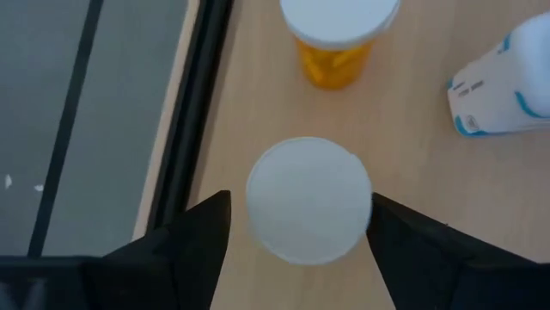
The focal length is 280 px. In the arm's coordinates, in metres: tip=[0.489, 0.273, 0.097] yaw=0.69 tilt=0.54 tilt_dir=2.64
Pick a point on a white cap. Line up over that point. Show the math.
White cap: at (308, 185)
Going straight down, the gripper lands at: (302, 206)
Offset right in the image: about 0.004 m
Offset up in the image: about 0.007 m
Image right, in the arm's axes = (cos(yaw), sin(yaw)) = (cos(0.69), sin(0.69)) = (0.771, 0.637)
Image up, in the arm's axes = (-sin(yaw), cos(yaw)) = (-0.637, 0.771)
Move = offset right * image right + offset up * image up = 0.004 * (0.771, 0.637) + 0.007 * (-0.637, 0.771) = (-0.001, 0.008) m
New position = tip + move = (0.489, 0.273) + (-0.001, 0.008) = (0.488, 0.281) m
Length of the move = sqrt((-0.001)^2 + 0.008^2) = 0.008 m
Lined up to begin with (within 0.02 m)? 0.008 < 0.02, so yes
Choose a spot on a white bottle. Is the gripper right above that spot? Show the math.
White bottle: at (499, 89)
Going straight down, the gripper lands at: (302, 206)
Offset right in the image: about 0.079 m
Offset up in the image: about 0.046 m
Image right, in the arm's axes = (cos(yaw), sin(yaw)) = (cos(0.69), sin(0.69)) = (0.771, 0.637)
Image up, in the arm's axes = (-sin(yaw), cos(yaw)) = (-0.637, 0.771)
Move = offset right * image right + offset up * image up = 0.079 * (0.771, 0.637) + 0.046 * (-0.637, 0.771) = (0.032, 0.086) m
New position = tip + move = (0.489, 0.273) + (0.032, 0.086) = (0.521, 0.359) m
Length of the move = sqrt(0.032^2 + 0.086^2) = 0.092 m
Lined up (within 0.02 m)? 0.092 >= 0.02, so no
